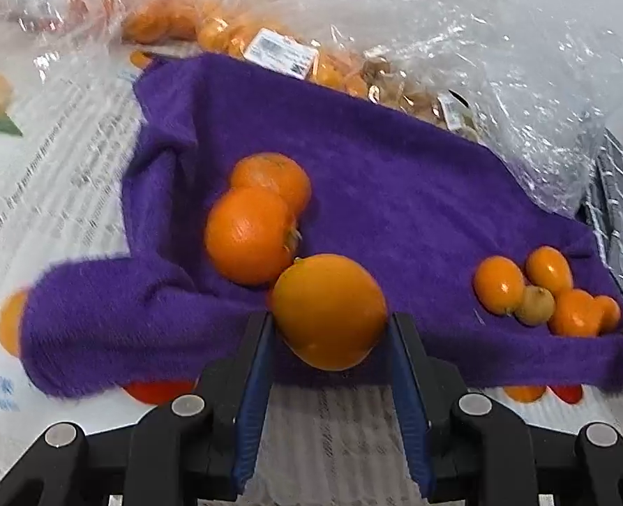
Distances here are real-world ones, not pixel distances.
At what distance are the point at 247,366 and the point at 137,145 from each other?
120mm

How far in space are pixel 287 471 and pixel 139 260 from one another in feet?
0.305

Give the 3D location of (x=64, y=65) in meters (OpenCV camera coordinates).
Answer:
(-0.177, -0.128, 0.245)

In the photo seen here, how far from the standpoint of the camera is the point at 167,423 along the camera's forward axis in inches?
2.94

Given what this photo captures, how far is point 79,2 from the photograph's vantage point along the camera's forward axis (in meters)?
0.232

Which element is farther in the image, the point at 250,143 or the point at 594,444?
the point at 250,143

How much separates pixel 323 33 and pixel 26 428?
0.381m

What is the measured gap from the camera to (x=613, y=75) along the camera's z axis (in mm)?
289

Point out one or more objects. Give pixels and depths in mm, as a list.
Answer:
- purple towel [393, 185]: 307 mm

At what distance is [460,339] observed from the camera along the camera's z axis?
6.96 inches

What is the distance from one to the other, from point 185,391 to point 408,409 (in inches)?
3.79

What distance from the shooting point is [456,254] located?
0.908 feet

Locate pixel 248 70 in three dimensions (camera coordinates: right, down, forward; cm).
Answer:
(-4.6, -12.7, 27.8)

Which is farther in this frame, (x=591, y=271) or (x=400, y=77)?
(x=400, y=77)

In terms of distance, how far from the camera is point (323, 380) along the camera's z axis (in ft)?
0.575

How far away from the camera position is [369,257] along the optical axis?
24.1 centimetres

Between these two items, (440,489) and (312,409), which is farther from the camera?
(312,409)

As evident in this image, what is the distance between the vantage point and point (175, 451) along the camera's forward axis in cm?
6.8
